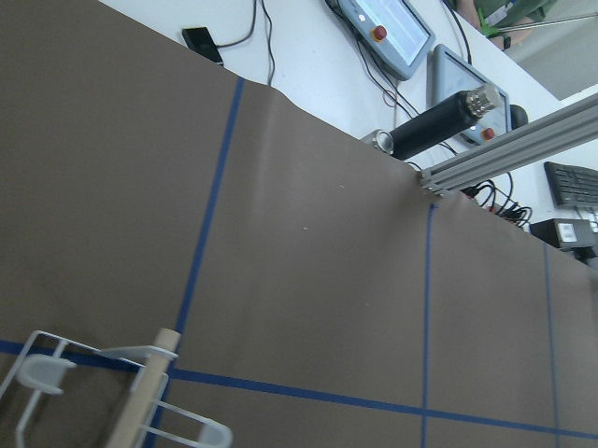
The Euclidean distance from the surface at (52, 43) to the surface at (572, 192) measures 1292mm.
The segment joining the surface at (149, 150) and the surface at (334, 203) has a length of 264mm.
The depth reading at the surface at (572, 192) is 1226mm.
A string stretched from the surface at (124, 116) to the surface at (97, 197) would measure 105mm.
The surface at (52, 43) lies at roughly 476mm from the camera.
